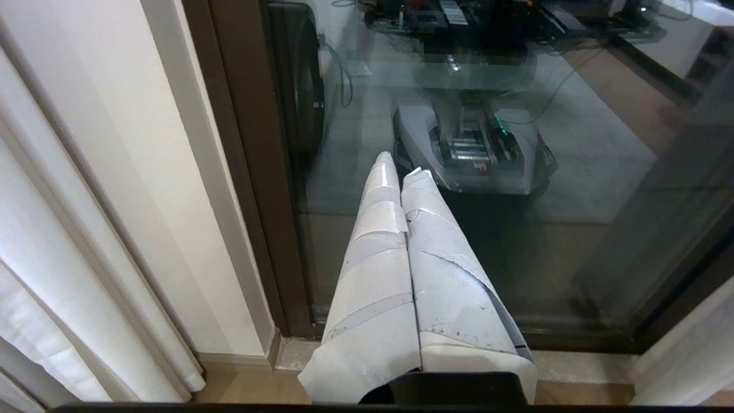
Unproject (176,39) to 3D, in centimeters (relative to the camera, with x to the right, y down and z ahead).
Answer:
(-25.7, -23.6, 48.8)

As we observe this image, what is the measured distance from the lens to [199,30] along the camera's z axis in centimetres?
50.9

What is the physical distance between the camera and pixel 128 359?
684 millimetres

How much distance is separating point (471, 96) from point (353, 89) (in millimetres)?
195

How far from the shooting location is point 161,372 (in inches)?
30.94

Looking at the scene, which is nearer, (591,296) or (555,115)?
(555,115)

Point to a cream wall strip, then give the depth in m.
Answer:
(190, 201), 0.606 m

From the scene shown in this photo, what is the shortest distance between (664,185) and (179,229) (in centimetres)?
91.0

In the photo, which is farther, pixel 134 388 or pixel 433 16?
pixel 134 388

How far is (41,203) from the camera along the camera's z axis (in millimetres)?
487

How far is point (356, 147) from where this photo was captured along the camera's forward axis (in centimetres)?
67.8

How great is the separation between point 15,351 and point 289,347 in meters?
0.562

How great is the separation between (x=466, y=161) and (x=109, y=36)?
0.567 m

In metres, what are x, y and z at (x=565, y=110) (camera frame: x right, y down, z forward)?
(0.329, -0.179, 0.624)

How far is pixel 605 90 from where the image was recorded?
59.8 cm

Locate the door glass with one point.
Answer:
(545,240)

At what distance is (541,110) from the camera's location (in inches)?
24.61

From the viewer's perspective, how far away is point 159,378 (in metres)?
0.779
